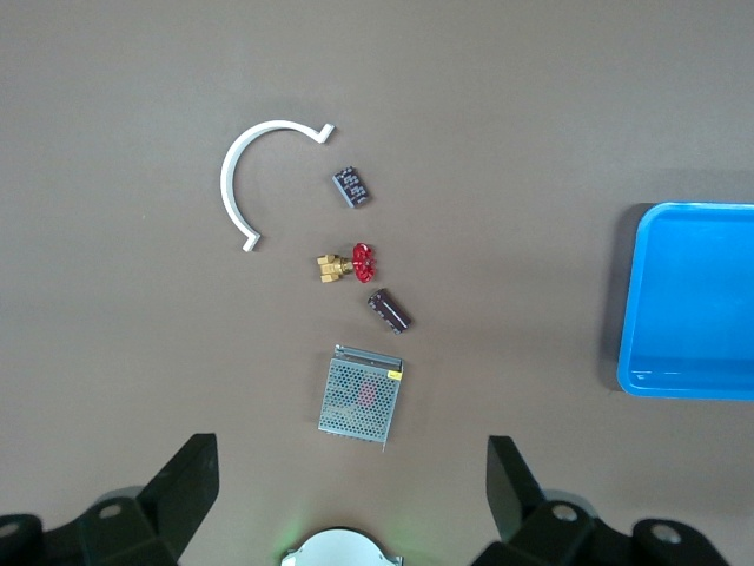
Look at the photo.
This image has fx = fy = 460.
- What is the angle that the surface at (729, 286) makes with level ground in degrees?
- 1°
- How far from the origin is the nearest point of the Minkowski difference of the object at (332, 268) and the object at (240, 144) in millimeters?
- 79 mm
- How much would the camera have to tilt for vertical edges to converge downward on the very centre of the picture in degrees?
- 12°
